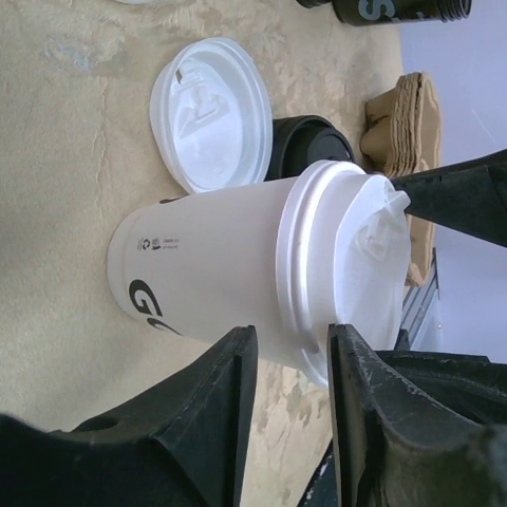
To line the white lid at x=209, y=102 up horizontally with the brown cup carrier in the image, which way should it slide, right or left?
right

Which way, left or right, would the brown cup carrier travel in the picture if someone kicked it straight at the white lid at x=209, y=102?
left

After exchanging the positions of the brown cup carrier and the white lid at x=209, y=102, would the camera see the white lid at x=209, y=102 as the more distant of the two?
yes

